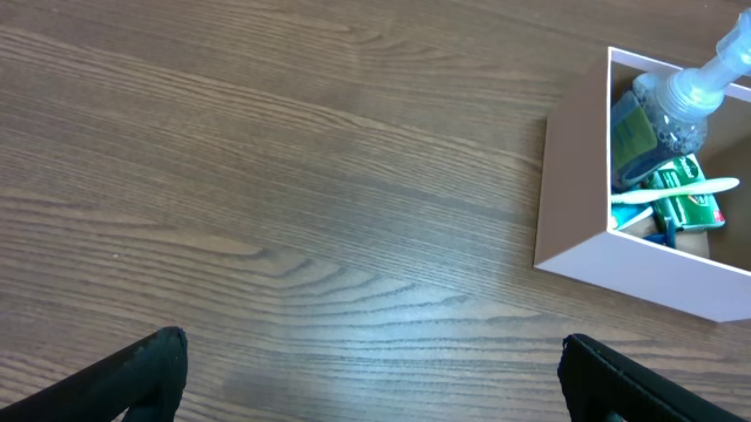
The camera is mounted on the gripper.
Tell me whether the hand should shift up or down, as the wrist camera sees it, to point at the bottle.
Up
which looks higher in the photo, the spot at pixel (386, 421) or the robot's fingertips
The robot's fingertips
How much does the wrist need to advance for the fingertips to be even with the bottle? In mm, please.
Approx. 242 millimeters
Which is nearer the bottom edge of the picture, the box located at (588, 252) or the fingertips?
The fingertips
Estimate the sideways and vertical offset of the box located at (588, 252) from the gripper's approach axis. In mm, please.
165 millimeters to the right / 86 millimeters down
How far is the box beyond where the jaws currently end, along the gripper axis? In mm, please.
Approx. 181 millimeters
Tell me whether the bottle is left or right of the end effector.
Right
